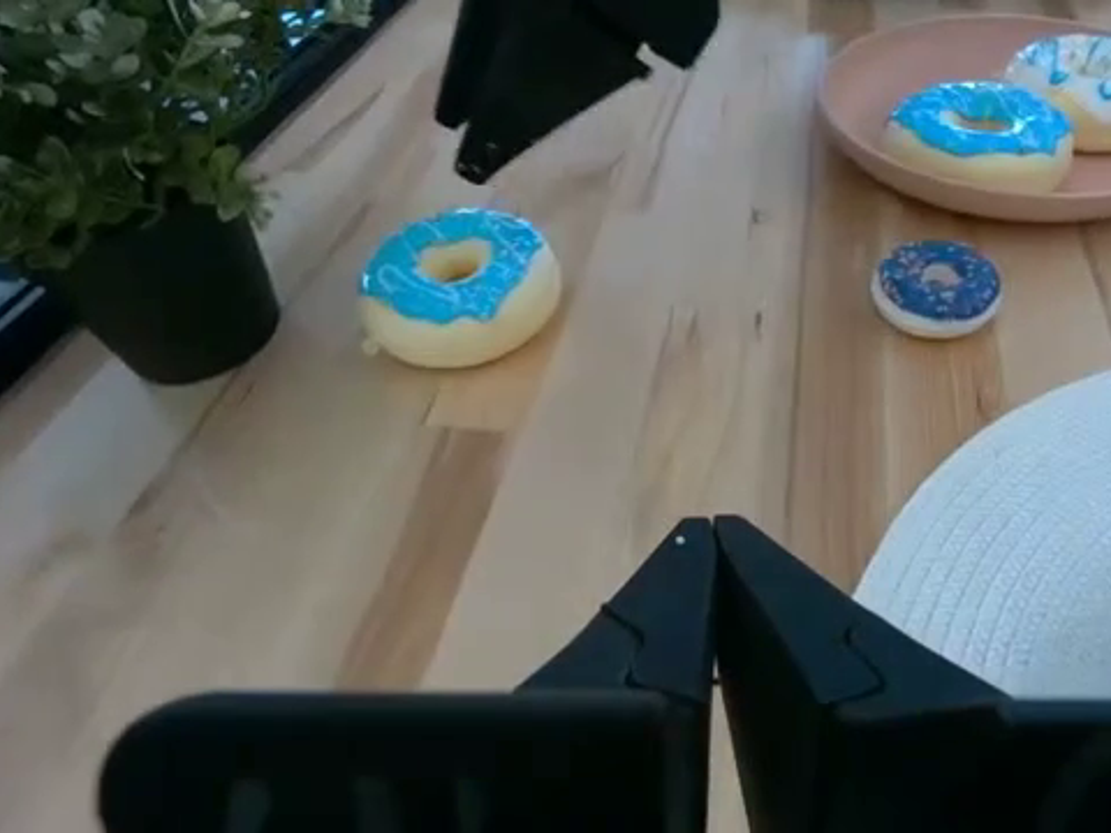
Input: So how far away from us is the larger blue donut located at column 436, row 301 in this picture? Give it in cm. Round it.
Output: 28
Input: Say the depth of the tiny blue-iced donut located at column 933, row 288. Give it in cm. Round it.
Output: 29
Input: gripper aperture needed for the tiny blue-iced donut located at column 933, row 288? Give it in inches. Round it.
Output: 2
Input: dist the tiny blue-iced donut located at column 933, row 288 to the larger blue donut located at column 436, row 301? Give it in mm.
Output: 191
